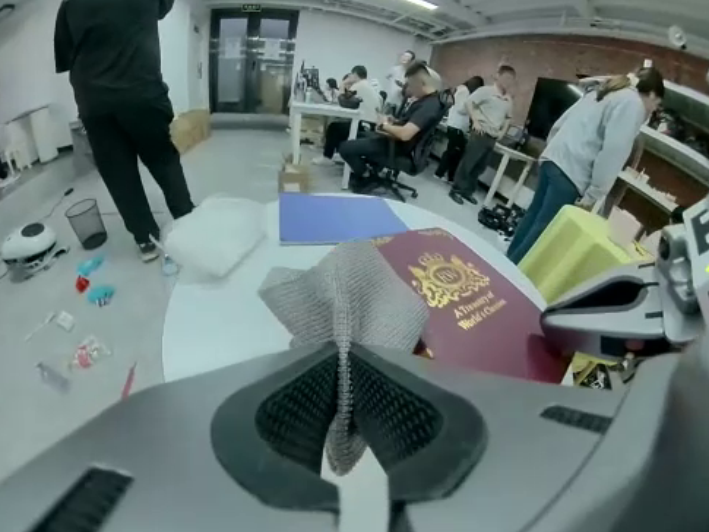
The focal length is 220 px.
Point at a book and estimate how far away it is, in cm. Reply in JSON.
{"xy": [309, 219], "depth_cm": 34.1}
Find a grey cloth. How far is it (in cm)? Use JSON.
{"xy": [347, 300], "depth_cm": 11.9}
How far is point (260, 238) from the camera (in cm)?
28.5
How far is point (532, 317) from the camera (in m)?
0.175
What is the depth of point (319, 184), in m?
2.140
